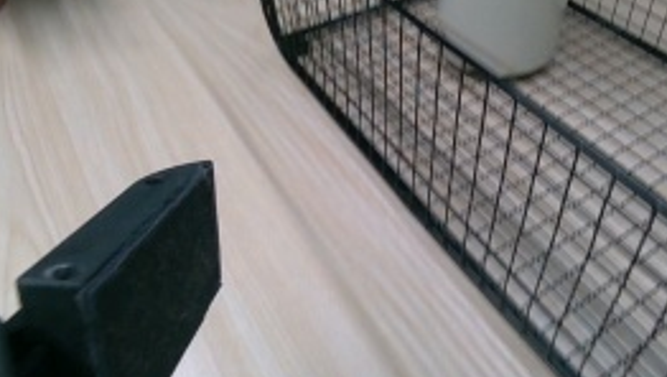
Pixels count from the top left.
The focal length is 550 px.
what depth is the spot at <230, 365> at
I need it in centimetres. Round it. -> About 23 cm.
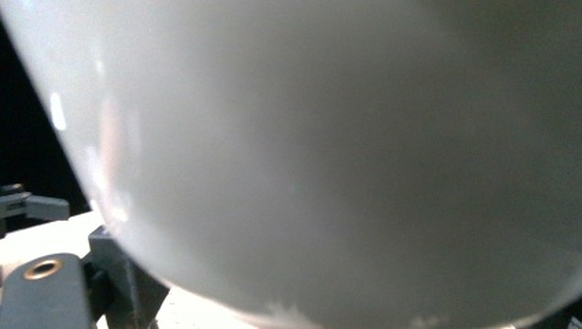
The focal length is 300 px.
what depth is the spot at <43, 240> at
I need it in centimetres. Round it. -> About 40 cm.
